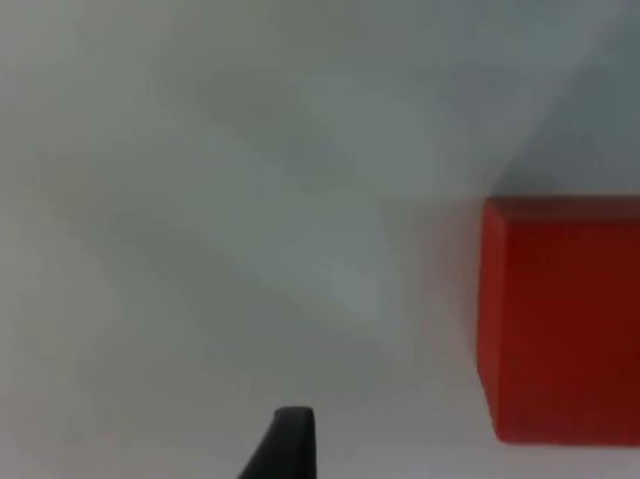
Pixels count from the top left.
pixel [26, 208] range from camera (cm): 21.7
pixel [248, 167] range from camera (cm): 20.5
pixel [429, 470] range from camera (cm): 20.8
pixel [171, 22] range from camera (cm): 20.4
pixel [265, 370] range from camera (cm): 21.2
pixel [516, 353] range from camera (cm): 15.0
